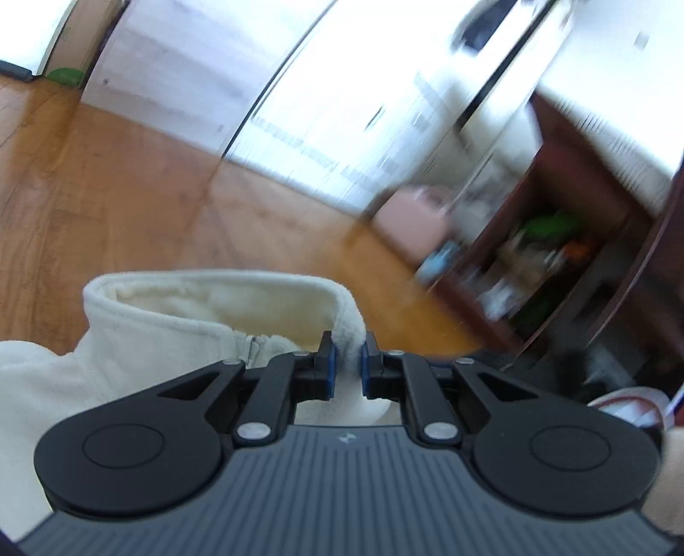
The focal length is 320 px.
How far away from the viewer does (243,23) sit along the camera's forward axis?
21.29 inches

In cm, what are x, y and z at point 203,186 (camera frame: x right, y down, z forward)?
(-26.6, -15.8, 52.5)

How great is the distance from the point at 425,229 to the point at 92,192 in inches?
40.01

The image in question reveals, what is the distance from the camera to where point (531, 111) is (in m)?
0.841

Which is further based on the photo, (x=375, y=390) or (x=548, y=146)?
(x=548, y=146)

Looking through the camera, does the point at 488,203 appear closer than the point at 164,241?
No

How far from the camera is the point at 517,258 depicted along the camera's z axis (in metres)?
1.026

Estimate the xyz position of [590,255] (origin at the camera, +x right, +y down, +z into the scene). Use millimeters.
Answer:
(886, -63, 913)

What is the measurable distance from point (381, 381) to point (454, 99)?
1.286m

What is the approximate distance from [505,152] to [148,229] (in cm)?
136.0

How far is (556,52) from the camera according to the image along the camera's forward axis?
3.290ft

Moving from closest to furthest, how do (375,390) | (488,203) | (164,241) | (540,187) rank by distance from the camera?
(375,390)
(164,241)
(540,187)
(488,203)

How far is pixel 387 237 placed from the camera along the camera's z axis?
1.200 m

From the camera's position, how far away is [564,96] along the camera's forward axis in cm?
98.5

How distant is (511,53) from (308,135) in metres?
1.022

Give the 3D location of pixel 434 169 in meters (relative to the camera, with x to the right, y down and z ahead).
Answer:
(0.375, -0.451, 1.303)

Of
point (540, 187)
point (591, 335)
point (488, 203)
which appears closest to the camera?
point (591, 335)

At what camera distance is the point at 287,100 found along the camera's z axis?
0.760m

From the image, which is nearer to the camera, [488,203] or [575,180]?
[575,180]

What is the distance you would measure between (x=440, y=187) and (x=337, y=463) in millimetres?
1424

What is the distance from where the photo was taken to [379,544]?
1.35 inches

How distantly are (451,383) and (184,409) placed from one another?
7.6 cm

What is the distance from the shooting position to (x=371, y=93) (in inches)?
34.82
